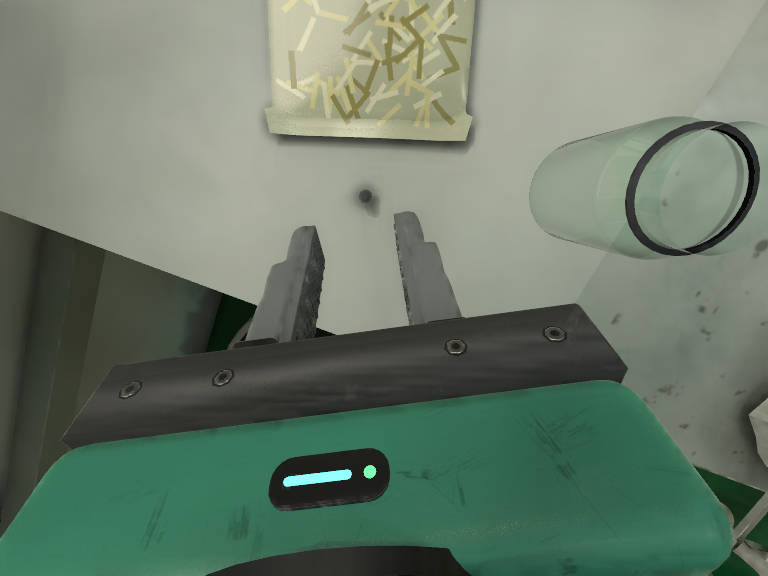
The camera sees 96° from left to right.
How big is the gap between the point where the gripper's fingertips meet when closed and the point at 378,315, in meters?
0.12

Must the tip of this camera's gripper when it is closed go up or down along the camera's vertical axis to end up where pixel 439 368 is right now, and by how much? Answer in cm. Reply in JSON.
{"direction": "down", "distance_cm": 4.0}

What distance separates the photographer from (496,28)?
0.22 metres

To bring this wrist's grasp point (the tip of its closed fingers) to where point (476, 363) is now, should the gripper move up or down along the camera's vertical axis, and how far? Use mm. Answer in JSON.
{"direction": "down", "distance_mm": 39}

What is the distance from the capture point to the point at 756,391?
292 mm

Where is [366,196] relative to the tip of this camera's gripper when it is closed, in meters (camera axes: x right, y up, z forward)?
(0.001, 0.037, 0.065)

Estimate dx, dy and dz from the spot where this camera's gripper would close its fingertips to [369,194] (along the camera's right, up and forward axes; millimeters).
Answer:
(2, 39, 69)

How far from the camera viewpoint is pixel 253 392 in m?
0.07

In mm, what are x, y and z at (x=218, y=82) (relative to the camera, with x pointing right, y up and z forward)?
(-109, 135, 227)

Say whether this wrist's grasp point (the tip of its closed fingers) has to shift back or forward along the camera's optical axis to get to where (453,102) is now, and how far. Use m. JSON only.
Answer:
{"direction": "forward", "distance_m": 0.063}

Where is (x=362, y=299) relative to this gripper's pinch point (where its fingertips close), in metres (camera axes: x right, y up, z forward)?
(-0.004, -0.033, 0.105)

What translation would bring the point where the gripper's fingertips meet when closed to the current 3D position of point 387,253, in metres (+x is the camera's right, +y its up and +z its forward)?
(0.015, 0.002, 0.095)

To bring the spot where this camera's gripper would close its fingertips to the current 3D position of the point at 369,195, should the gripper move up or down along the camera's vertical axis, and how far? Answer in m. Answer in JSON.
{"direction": "up", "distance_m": 0.038}

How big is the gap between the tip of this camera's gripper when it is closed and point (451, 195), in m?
0.11

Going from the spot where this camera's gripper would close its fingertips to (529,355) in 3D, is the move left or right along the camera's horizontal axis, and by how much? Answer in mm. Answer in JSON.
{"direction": "right", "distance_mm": 41}

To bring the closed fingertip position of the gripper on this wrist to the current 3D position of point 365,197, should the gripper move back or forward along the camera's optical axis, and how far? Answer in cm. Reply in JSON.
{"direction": "forward", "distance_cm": 6.5}

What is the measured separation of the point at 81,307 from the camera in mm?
446
